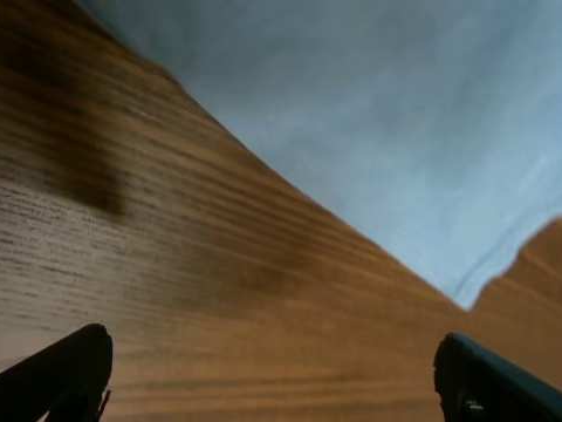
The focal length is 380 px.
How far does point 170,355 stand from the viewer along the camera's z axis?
14.8 centimetres

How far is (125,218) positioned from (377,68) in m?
0.087

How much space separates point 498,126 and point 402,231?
0.051 meters

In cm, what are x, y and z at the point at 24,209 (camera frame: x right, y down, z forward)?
(-7.0, 0.0, 10.2)

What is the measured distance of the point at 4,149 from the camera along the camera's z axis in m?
0.093

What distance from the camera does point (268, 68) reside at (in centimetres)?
10.3

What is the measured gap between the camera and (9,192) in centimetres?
9.9

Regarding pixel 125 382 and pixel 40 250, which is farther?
pixel 125 382

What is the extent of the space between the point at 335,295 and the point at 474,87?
9.3 centimetres

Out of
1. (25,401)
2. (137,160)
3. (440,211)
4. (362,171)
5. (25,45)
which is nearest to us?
(25,401)

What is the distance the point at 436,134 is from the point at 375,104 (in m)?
0.028

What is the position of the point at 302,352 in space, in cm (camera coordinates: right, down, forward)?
(1.0, 6.4, 17.3)

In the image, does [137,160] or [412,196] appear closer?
[137,160]

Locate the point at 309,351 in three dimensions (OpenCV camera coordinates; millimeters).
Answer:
(13, 64, 174)

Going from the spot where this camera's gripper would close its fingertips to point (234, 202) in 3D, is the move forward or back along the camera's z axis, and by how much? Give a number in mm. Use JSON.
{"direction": "forward", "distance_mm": 26}

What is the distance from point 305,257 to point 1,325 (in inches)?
4.04

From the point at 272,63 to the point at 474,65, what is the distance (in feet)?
0.223

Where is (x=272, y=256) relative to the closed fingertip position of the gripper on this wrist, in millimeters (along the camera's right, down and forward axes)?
(-1, -18, 43)

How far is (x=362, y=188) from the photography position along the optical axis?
0.134 metres

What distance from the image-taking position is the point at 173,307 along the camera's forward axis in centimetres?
13.6

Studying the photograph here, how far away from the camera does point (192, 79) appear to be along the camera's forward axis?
0.323 feet

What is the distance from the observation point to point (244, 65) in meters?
0.101

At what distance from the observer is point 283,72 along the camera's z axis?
0.344 ft

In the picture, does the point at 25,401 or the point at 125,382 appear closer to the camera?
the point at 25,401

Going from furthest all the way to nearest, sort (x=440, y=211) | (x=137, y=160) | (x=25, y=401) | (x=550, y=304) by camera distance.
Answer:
1. (x=550, y=304)
2. (x=440, y=211)
3. (x=137, y=160)
4. (x=25, y=401)

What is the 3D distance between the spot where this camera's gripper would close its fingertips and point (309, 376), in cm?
10.2

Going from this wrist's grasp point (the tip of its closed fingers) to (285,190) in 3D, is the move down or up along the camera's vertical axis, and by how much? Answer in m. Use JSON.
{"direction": "up", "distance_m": 0.041}
